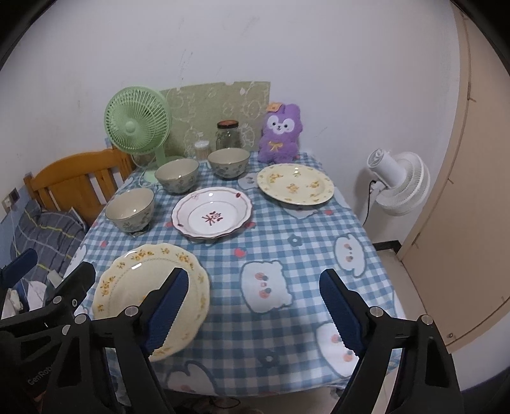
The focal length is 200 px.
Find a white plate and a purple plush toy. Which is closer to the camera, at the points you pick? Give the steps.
White plate: at (213, 211), depth ≈ 44.8 cm
Purple plush toy: at (282, 128), depth ≈ 58.1 cm
Compare the depths: 44.8 < 58.1
Closer: white plate
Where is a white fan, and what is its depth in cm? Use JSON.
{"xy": [402, 187], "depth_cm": 58.6}
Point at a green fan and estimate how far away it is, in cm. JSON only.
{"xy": [137, 115], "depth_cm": 39.0}
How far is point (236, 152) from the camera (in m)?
0.58
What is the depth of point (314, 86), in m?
0.56
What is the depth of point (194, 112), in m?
0.61
